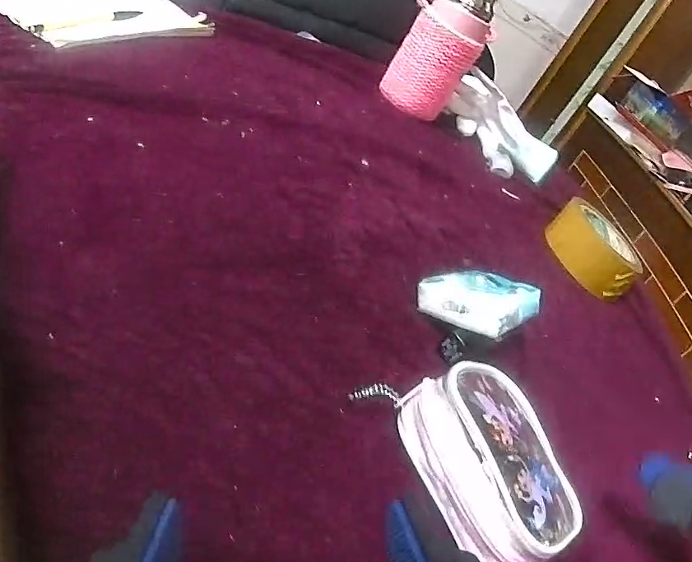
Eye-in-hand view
which one closer to camera, the surface at (411, 414) or the pouch at (493, 468)? the pouch at (493, 468)
Which is further into the scene, the surface at (643, 155) or the surface at (456, 131)? the surface at (643, 155)
Could you estimate how much farther the surface at (570, 144) is from the camera than the surface at (318, 282) in centimetres? A rough figure will do. 120 cm
Range to the surface at (556, 240) in centimetres? A rough figure will do. 51 cm
Under 20 cm from the camera, the surface at (578, 253)? Answer yes or no. no
